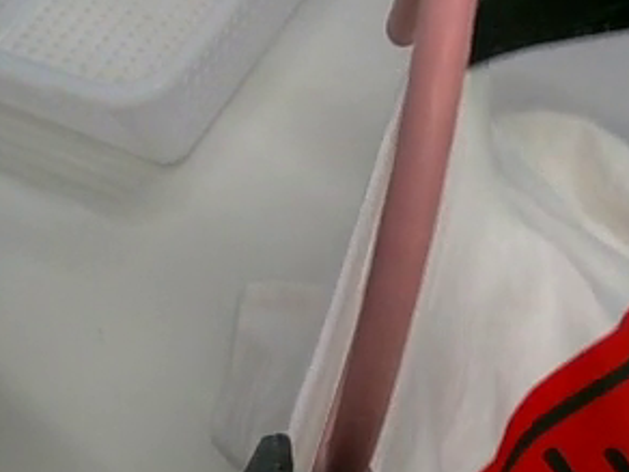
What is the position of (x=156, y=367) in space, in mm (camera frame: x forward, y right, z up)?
(473, -90, -75)

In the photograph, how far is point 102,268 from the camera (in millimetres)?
517

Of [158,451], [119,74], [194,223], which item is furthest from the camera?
[119,74]

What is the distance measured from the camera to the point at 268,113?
572 mm

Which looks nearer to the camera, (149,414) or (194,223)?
(149,414)

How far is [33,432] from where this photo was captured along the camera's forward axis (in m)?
0.459

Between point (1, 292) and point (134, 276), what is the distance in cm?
8.4

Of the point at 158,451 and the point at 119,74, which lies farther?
the point at 119,74

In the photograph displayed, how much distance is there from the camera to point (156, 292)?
0.502m

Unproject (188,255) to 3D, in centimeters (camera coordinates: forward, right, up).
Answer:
(51.4, -7.6, -1.3)

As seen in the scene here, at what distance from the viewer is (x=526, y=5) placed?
0.346 meters

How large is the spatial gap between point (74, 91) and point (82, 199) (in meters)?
0.112

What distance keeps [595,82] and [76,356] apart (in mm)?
366

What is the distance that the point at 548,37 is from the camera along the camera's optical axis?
0.353 meters

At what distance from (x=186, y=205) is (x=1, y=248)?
0.121 metres

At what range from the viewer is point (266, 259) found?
19.90 inches

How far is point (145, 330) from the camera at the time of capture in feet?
1.599
